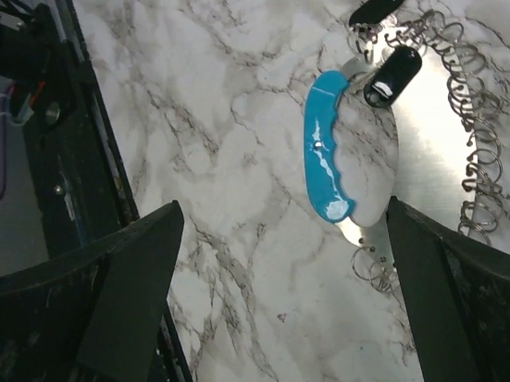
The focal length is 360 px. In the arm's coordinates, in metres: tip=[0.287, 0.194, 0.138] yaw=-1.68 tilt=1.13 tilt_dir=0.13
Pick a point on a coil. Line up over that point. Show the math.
Coil: pixel (472, 102)
Going straight down, the gripper lands at: (369, 220)
Offset right in the image ≈ 0.074 m
Offset up in the image ≈ 0.075 m
Image right, in the arm's axes = (cos(yaw), sin(yaw)) = (cos(-1.68), sin(-1.68)) = (-0.109, -0.994)
Image up, in the arm's axes = (-sin(yaw), cos(yaw)) = (0.994, -0.109)
Move = offset right × image right + offset up × image up = 0.074 × (-0.109, -0.994) + 0.075 × (0.994, -0.109) = (0.066, -0.082) m
Target = tip + move = (0.287, 0.194) + (0.066, -0.082) = (0.353, 0.112) m
Distance to move = √(0.066² + (-0.082)²) = 0.105 m
Lined up to begin with (within 0.02 m)? 0.105 ≥ 0.02, so no
